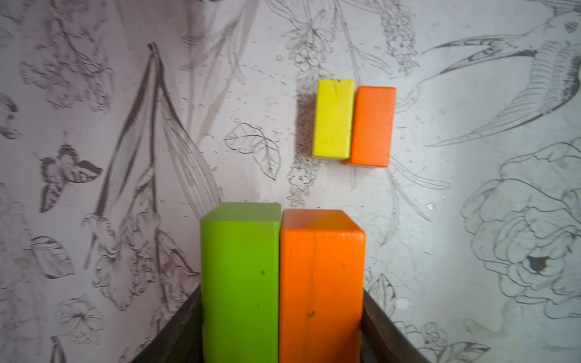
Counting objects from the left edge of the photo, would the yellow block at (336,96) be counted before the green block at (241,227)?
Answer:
No
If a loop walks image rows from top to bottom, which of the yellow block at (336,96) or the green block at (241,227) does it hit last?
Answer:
The green block
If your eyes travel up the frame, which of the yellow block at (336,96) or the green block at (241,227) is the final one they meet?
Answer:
The yellow block
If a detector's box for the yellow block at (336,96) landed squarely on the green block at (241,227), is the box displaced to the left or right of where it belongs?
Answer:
Left
